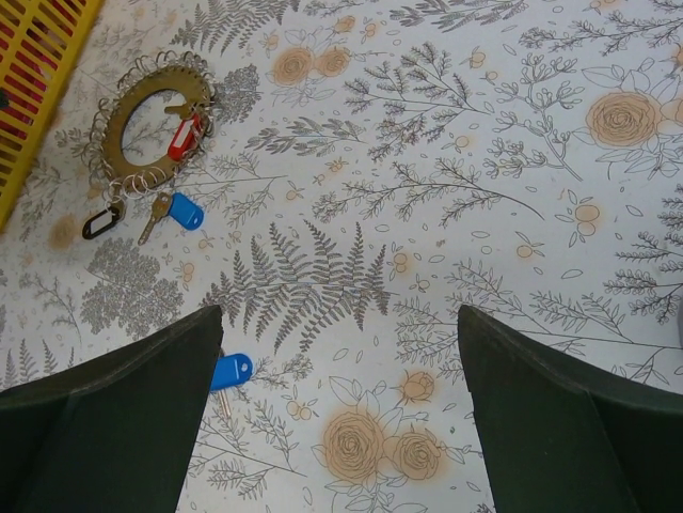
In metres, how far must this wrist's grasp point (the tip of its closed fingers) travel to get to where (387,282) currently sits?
0.140

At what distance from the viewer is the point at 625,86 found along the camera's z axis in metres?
0.263

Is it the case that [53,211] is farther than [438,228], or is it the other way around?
[53,211]

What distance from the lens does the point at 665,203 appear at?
237 millimetres

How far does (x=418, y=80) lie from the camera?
320 mm

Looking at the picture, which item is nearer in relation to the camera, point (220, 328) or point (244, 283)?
point (220, 328)

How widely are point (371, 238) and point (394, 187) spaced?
41mm

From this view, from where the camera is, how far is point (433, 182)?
293 mm

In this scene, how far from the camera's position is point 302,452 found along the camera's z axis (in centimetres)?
27.5

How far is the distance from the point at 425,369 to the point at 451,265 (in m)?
0.068

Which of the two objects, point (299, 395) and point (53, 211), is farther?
point (53, 211)

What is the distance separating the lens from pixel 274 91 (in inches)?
14.65

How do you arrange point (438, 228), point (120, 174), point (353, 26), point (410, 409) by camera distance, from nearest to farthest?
point (410, 409) < point (438, 228) < point (353, 26) < point (120, 174)

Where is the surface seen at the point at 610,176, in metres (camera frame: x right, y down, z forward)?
(0.163, -0.051, 0.251)

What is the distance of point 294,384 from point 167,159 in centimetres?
24.7

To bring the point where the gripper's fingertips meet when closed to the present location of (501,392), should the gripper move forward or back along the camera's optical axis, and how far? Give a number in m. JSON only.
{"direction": "back", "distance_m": 0.041}

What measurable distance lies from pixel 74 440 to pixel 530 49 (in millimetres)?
337

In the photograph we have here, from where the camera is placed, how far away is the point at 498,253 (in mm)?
263

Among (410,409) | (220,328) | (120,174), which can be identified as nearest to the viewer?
(220,328)

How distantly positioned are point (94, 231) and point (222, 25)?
0.245 m

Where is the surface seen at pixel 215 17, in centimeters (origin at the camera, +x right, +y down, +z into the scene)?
(-13.2, -25.4, 43.3)

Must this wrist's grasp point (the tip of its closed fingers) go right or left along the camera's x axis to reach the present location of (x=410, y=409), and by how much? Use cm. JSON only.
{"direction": "right", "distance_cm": 4.3}

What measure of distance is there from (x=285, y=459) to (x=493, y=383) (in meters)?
0.207

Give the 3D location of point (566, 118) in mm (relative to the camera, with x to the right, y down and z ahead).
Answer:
(146, -93, 271)

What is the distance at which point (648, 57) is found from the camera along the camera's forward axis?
0.860 feet

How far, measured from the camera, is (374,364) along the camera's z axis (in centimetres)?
27.3

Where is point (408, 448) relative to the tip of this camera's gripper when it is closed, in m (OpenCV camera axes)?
(0.041, 0.094, 0.103)
